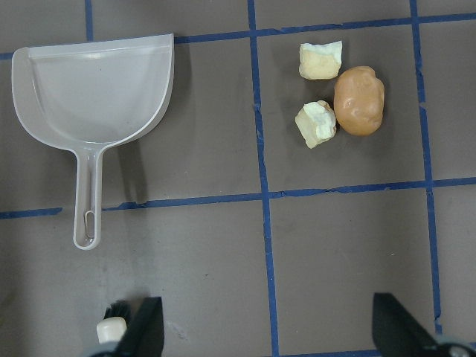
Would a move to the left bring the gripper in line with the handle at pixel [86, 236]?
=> Yes.
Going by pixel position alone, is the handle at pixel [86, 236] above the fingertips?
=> Yes.
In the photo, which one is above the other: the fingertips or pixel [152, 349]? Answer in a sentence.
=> In the photo, the fingertips are above pixel [152, 349].
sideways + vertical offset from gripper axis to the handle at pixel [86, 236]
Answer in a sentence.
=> The alignment correction needed for the handle at pixel [86, 236] in the end effector's frame is 206 mm left and 40 mm down.
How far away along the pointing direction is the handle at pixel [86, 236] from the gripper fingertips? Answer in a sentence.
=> The fingertips would draw level with the handle at pixel [86, 236] after a forward move of 273 mm.
